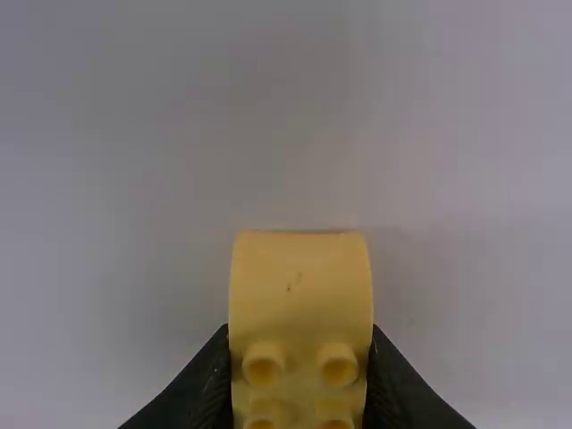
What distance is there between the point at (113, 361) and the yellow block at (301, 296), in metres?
0.070m

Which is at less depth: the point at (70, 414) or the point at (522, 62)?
The point at (522, 62)

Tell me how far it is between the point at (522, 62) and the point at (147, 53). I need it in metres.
0.091m

